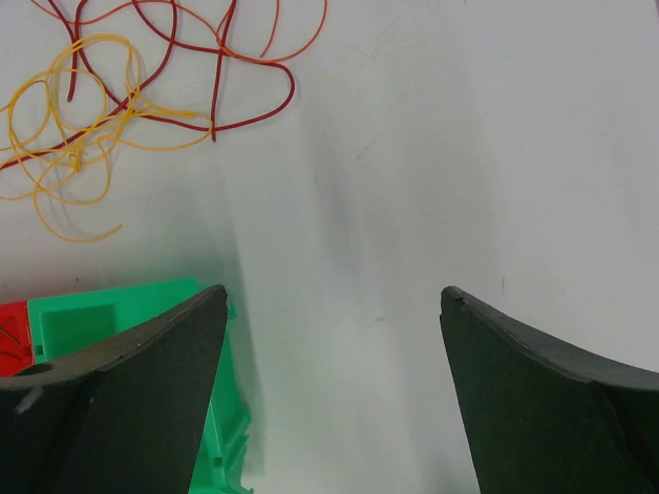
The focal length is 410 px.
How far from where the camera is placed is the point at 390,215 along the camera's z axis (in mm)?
335

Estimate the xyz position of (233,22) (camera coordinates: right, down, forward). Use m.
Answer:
(-0.082, -0.191, 0.349)

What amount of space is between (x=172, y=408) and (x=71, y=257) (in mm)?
321

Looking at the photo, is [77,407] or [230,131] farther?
[230,131]

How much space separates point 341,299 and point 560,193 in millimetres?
195

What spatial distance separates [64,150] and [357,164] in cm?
25.8

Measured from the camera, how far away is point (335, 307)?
0.338 metres

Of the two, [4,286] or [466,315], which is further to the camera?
[4,286]

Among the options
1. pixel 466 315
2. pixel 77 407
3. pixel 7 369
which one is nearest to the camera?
pixel 77 407

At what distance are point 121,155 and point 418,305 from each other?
28.4 cm

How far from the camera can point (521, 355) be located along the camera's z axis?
0.084 metres

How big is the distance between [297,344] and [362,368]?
57 millimetres

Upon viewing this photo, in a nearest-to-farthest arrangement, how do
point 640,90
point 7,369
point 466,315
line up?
point 466,315 → point 640,90 → point 7,369

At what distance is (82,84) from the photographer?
1.184 ft

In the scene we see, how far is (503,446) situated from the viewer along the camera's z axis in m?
0.094

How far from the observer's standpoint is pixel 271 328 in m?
0.343

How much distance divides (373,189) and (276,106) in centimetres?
10.7

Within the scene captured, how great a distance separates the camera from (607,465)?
61 mm

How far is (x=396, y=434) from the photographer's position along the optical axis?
0.333 meters

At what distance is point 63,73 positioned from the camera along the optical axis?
36.2 cm

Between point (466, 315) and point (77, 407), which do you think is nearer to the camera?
point (77, 407)

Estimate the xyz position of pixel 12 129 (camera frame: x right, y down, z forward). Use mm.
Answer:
(-283, -105, 366)

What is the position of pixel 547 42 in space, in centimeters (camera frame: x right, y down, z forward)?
(17.5, -16.5, 32.5)
